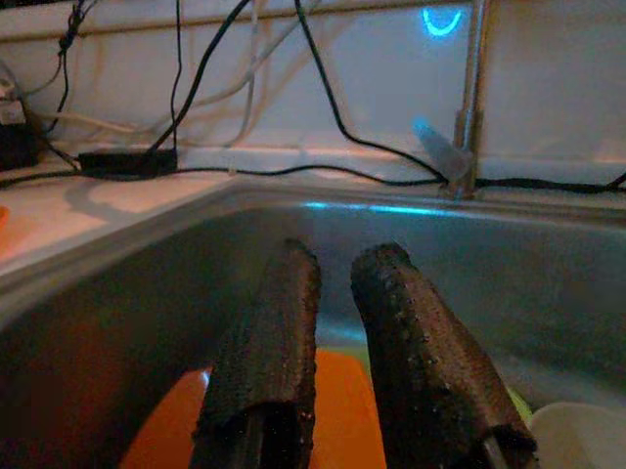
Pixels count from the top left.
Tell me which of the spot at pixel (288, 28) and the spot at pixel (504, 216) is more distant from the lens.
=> the spot at pixel (288, 28)
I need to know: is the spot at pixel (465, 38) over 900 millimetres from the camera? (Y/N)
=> N
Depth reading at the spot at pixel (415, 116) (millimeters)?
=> around 448 millimetres
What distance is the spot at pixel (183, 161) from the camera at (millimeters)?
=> around 576 millimetres
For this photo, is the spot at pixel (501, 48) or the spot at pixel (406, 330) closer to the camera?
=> the spot at pixel (406, 330)
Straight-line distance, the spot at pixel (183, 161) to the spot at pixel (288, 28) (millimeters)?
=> around 243 millimetres
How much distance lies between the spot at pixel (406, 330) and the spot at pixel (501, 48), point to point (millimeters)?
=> around 429 millimetres
